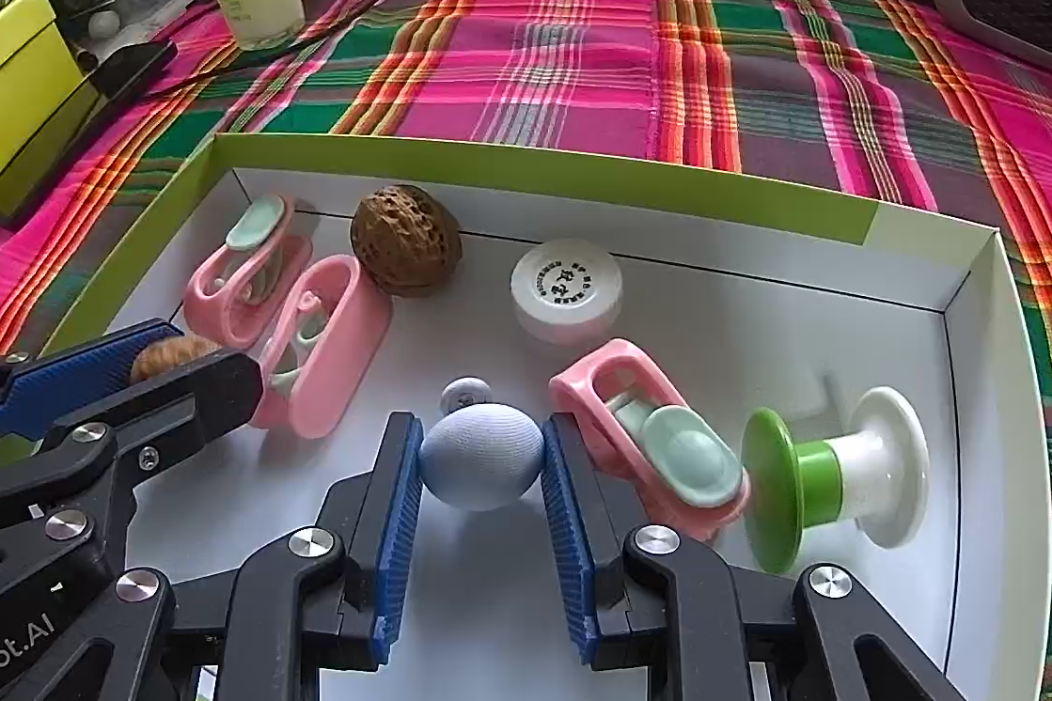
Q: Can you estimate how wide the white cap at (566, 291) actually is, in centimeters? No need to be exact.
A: 3 cm.
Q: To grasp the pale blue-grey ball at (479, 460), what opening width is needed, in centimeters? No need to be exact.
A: 2 cm.
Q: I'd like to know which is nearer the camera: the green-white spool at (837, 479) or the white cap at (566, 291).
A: The green-white spool.
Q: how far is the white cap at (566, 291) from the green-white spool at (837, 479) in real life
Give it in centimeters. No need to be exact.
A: 7 cm.
